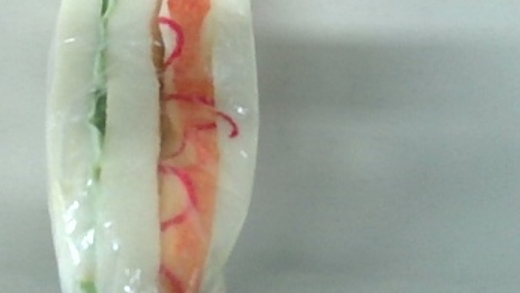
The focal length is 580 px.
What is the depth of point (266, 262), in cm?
26.6
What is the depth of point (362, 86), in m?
0.243
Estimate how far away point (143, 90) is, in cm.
13.2
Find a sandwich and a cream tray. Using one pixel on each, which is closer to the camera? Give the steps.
Sandwich: pixel (154, 134), depth ≈ 12.8 cm
Cream tray: pixel (430, 29), depth ≈ 23.7 cm
Comparison: 12.8 < 23.7
Closer to the camera: sandwich
